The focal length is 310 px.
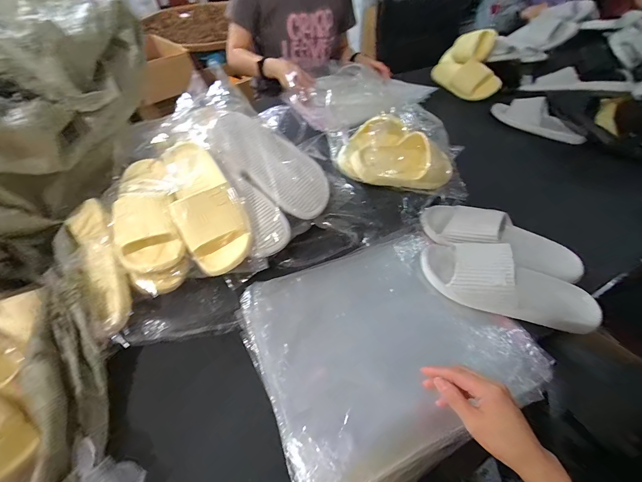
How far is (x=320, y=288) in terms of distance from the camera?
0.52m

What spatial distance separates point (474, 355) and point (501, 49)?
1.08 meters

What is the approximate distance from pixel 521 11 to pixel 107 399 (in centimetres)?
200.9

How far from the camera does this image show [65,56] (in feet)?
1.78

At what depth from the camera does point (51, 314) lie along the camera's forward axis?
43.2 cm

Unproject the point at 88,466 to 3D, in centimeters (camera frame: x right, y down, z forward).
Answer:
(-25.3, 24.5, 33.9)

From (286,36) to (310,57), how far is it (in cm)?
11.6

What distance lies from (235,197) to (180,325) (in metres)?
0.22

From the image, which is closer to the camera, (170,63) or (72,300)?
(72,300)

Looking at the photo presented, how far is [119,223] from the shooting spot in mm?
489

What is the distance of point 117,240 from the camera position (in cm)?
47.8

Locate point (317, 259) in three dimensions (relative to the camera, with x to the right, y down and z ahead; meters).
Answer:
(-0.007, 0.036, 0.591)

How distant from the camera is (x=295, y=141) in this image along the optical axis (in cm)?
76.2

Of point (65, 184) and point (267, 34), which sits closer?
point (65, 184)

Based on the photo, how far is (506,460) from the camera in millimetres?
322

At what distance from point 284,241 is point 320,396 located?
25.1 centimetres

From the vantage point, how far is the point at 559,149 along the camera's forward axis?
874mm

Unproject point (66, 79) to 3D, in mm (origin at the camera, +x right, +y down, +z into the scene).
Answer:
(-432, -274, 526)

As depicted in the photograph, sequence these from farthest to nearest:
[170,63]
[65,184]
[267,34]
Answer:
[170,63] → [267,34] → [65,184]

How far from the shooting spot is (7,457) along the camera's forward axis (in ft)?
1.21

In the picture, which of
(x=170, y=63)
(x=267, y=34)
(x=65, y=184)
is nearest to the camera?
(x=65, y=184)

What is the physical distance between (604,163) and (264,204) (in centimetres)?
92.2

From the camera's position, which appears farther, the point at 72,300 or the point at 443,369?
the point at 72,300
